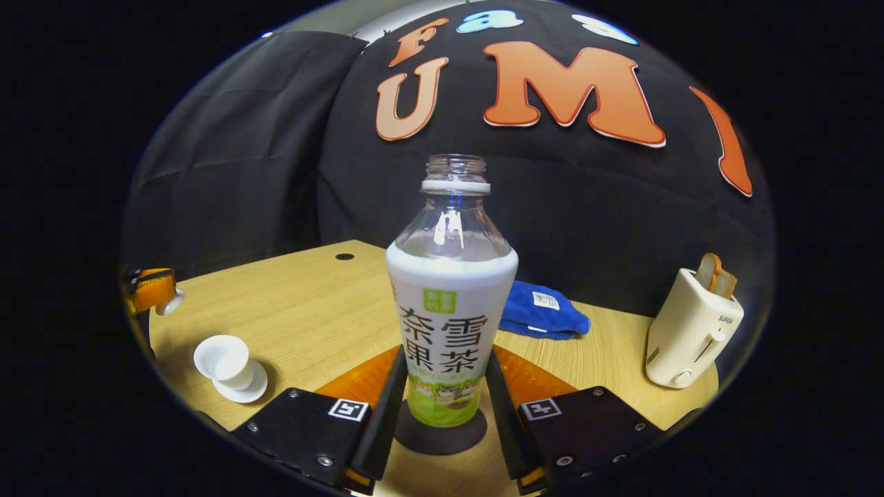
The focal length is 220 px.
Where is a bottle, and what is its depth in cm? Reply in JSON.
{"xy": [452, 259], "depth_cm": 7.5}
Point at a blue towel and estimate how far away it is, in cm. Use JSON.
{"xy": [539, 323], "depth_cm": 30.5}
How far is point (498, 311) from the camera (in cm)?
8.7
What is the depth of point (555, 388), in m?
0.076
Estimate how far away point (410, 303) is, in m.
0.080
